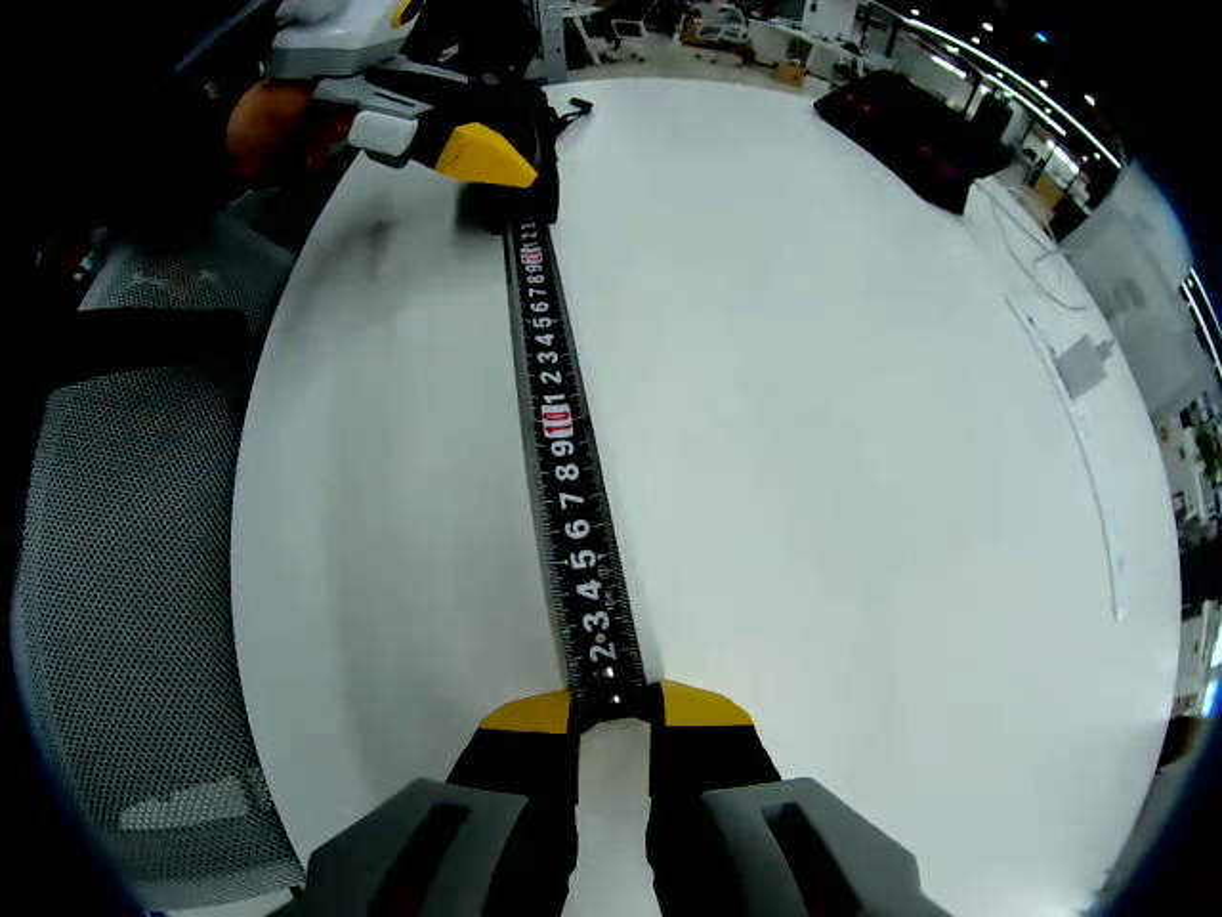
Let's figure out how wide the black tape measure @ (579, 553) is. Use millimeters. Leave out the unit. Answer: 22
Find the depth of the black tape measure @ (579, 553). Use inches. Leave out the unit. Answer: 4.7
